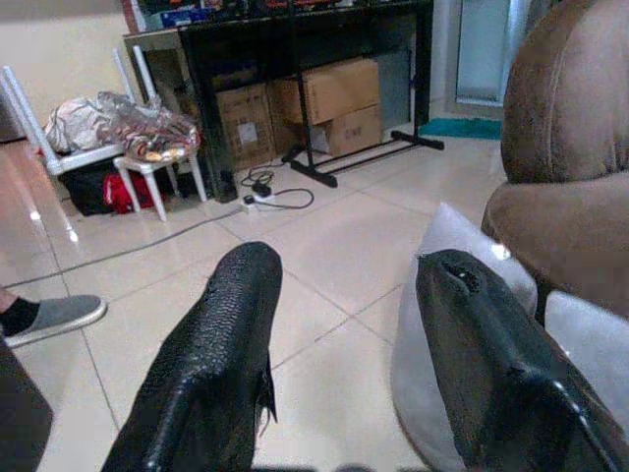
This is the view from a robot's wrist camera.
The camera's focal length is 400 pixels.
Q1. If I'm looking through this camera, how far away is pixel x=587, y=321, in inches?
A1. 17.8 in

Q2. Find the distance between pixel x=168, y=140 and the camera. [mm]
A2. 1511 mm

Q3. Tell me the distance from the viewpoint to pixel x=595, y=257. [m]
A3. 0.519 m

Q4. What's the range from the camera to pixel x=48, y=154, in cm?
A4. 157.7 cm

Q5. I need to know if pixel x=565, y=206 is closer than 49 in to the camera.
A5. yes

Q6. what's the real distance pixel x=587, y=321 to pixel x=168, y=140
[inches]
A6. 57.1 in

